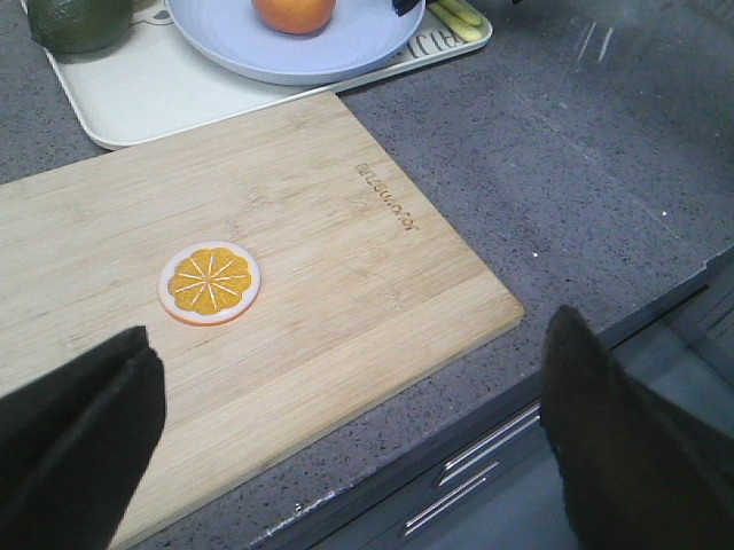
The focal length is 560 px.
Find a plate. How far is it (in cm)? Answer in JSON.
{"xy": [365, 31], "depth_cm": 53.2}
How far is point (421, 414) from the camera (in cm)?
30.5
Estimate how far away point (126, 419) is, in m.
0.09
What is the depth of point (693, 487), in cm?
6.7
